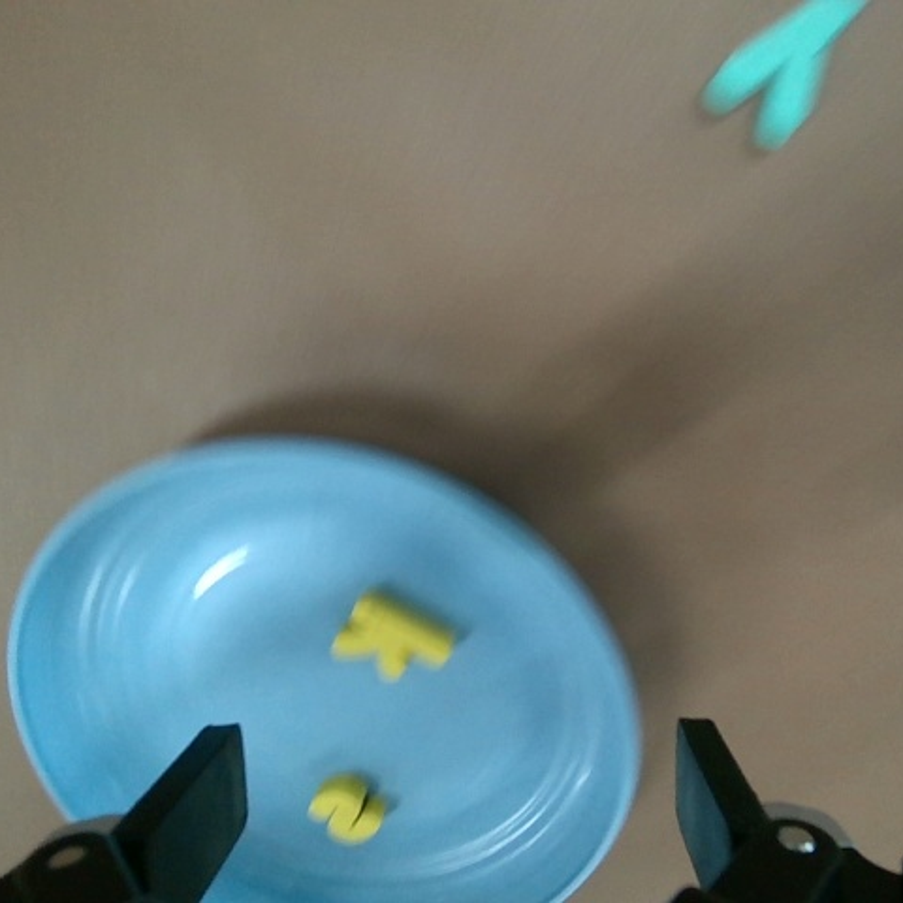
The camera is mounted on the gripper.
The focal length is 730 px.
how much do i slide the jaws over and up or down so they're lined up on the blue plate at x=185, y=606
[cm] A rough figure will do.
Left by 9 cm, up by 1 cm
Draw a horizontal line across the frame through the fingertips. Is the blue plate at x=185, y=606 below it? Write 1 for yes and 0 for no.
0
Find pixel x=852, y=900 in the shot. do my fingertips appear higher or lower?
Higher
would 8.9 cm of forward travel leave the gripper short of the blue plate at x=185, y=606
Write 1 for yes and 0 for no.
0
